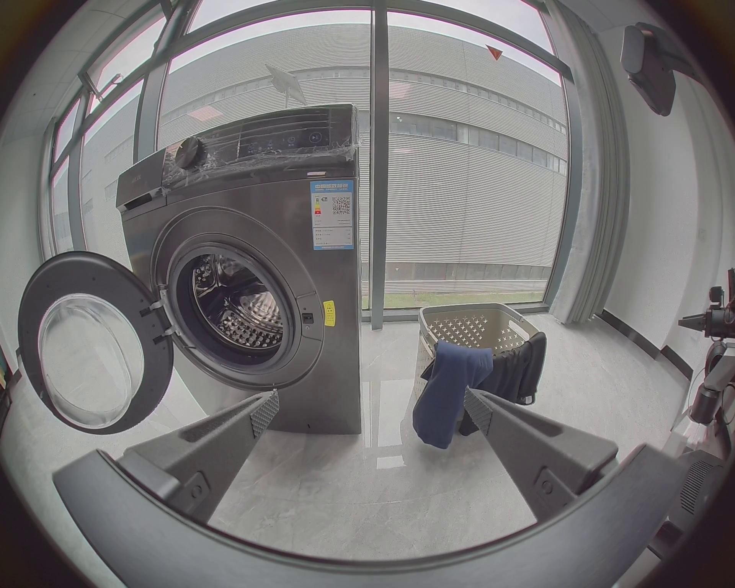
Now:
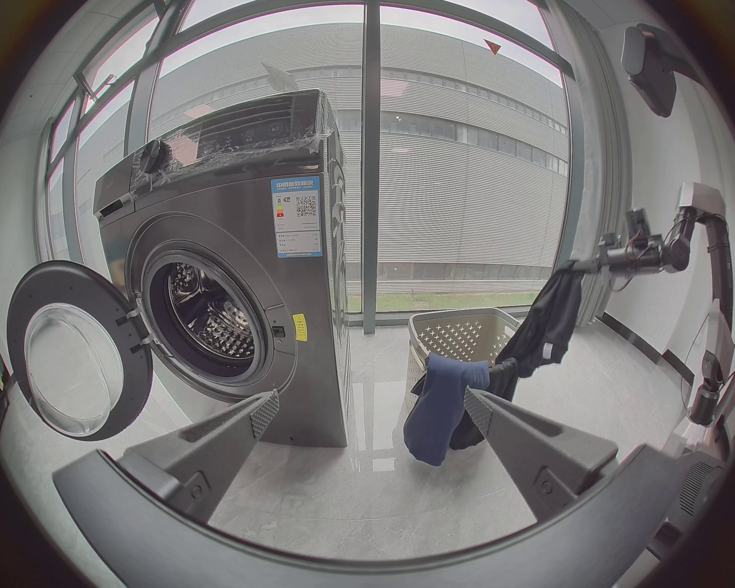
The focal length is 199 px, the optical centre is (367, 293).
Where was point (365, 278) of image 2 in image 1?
[374, 277]
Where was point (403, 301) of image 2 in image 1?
[405, 301]
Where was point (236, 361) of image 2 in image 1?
[258, 351]
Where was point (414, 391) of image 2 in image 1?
[423, 376]
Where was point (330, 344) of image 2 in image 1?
[354, 330]
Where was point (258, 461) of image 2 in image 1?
[275, 450]
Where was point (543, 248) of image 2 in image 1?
[545, 248]
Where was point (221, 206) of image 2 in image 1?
[261, 202]
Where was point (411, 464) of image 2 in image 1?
[422, 448]
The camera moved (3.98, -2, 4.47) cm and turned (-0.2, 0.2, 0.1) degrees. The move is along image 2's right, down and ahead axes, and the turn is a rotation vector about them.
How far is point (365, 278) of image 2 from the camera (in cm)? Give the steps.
In image 1: (374, 277)
Lens distortion: small
Without the rotation = (374, 277) rotated by (0.2, -0.2, -0.1) degrees = (373, 276)
Disparity in x = 373 - 365 = 8 px, too small to triangulate
Depth by eye ≈ 97.2 cm
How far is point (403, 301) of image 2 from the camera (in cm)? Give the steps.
In image 1: (405, 301)
Lens distortion: small
Without the rotation = (405, 301) rotated by (0.2, -0.2, -0.1) degrees = (404, 300)
Disparity in x = 404 - 403 = 1 px, too small to triangulate
Depth by eye ≈ 121.9 cm
